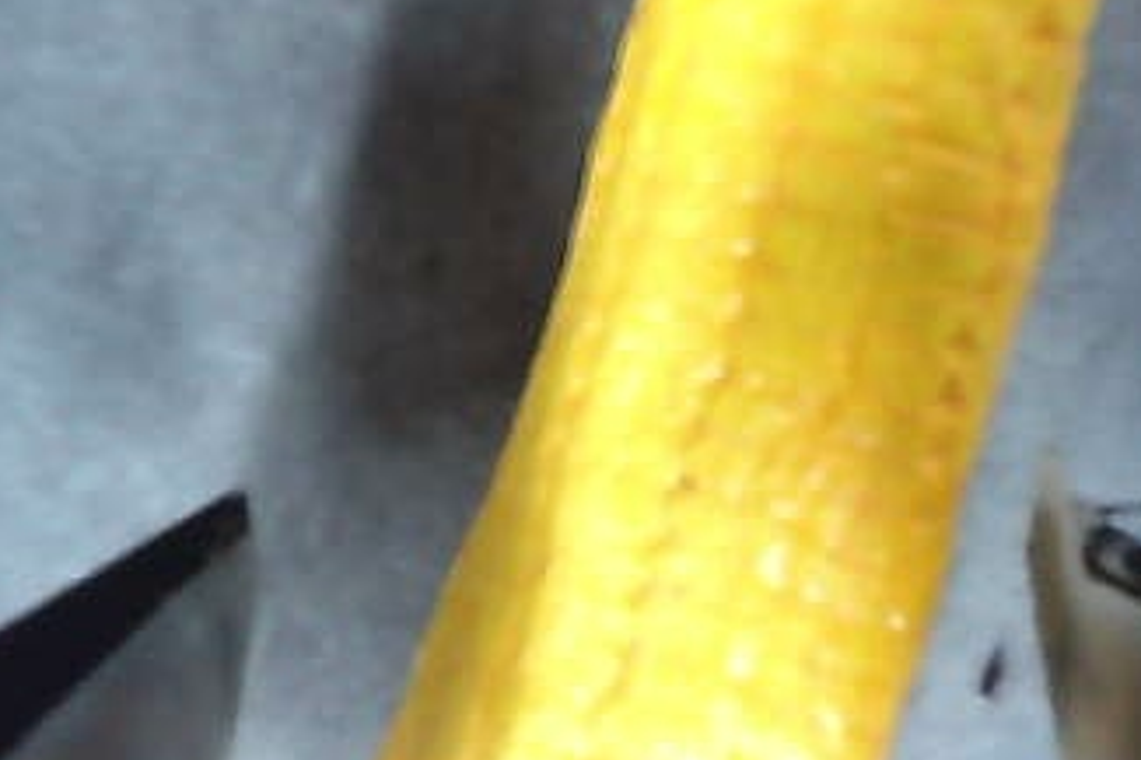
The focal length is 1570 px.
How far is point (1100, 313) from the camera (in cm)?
15.2
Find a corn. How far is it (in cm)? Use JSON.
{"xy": [642, 737], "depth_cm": 11.5}
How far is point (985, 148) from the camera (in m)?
0.113
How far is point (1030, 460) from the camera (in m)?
0.155
